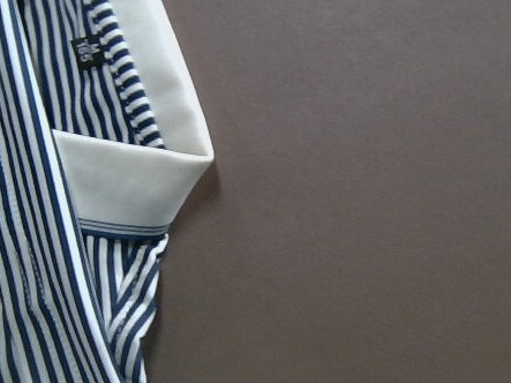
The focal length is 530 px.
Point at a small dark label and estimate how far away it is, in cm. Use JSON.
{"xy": [88, 51], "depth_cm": 23.6}
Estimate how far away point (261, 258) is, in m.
0.22
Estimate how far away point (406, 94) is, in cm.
22.2
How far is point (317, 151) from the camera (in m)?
0.22
